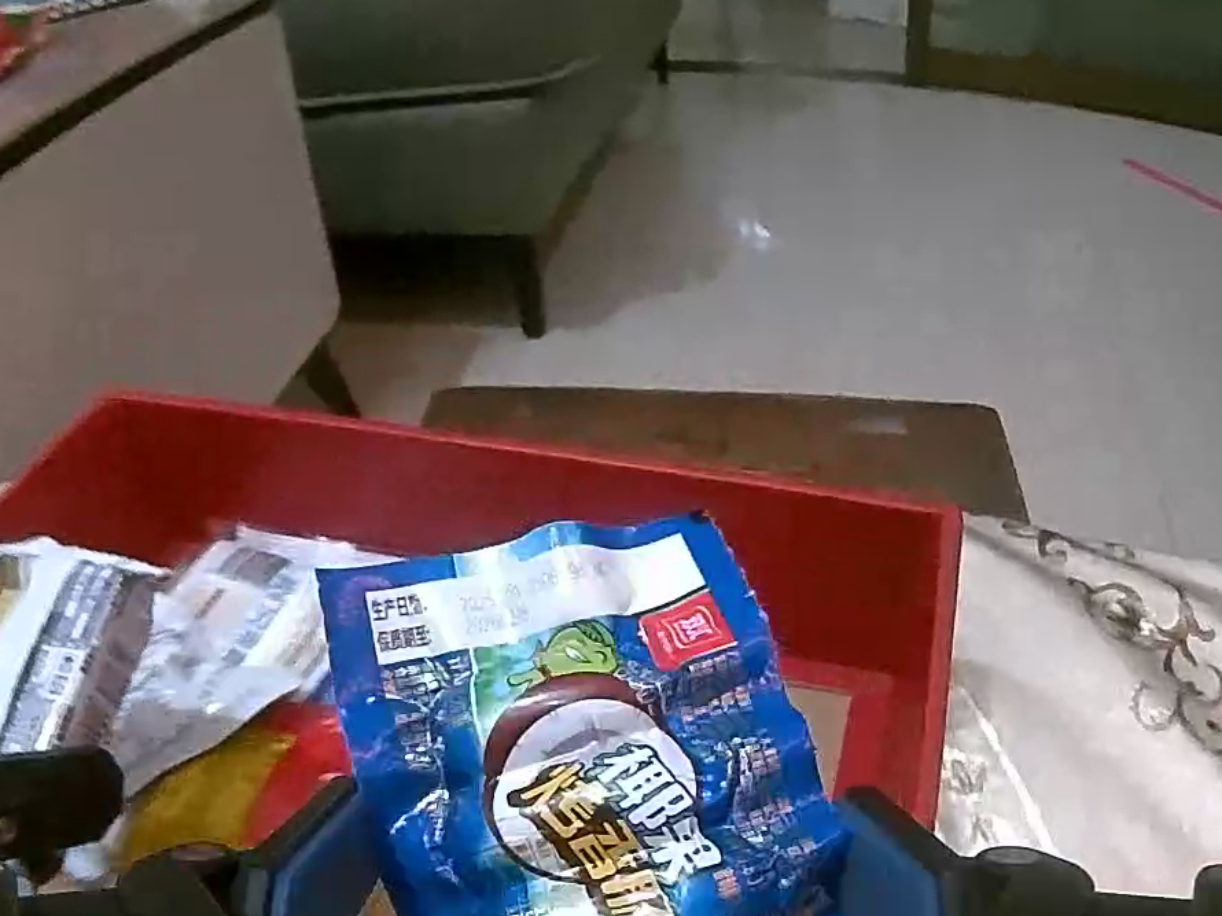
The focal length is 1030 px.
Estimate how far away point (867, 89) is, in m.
1.586
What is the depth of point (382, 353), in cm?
98.9
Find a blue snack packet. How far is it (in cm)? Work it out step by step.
Position in the image: (611, 838)
Opposite edges: (382, 851), (814, 762)
Apparent size = √((814 − 382)² + (851 − 762)²) = 441 px
Physical size ≈ 5.9 cm
Depth = focal length × physical size ÷ apparent size = 1030 × 5.9 ÷ 441 = 13.8 cm
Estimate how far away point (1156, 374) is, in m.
0.926
